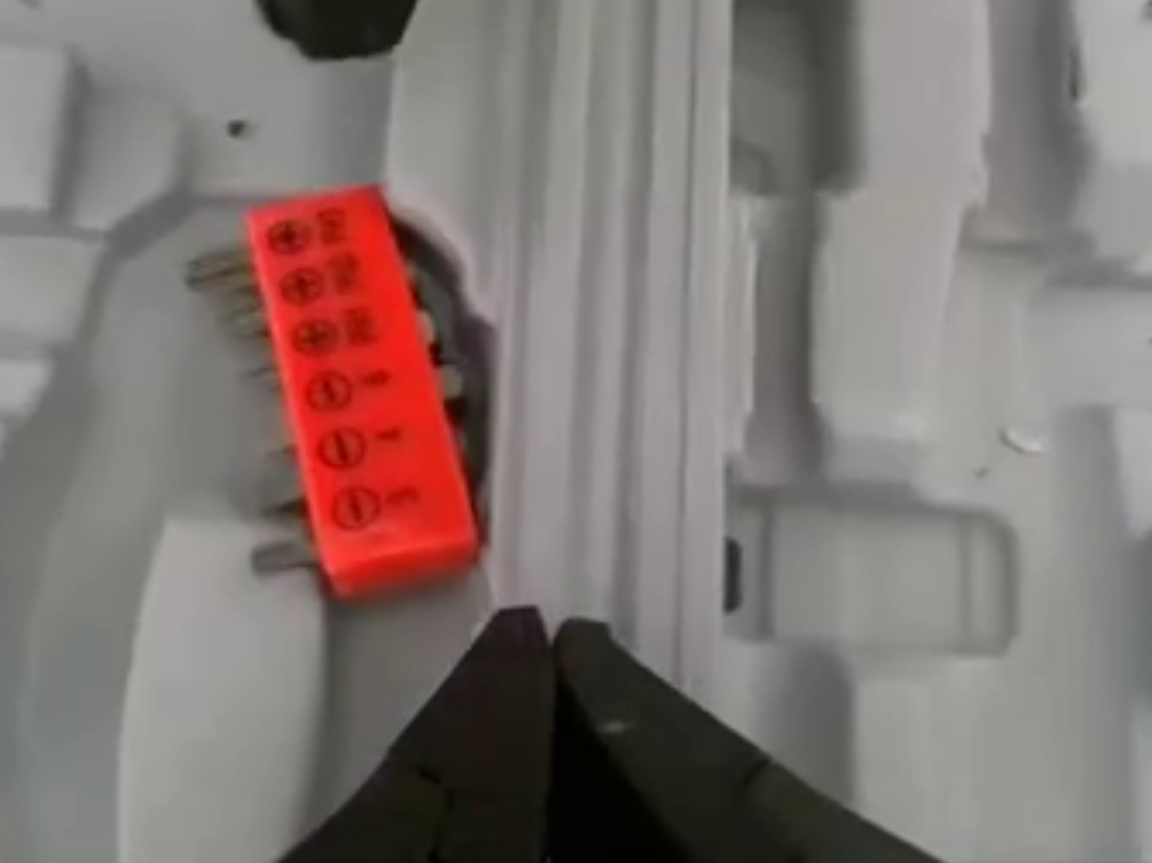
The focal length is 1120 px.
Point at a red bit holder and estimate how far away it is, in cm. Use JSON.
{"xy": [393, 524], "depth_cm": 12.2}
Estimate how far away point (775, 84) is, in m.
0.150
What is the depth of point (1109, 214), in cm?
14.0
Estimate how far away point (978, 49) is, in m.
0.143
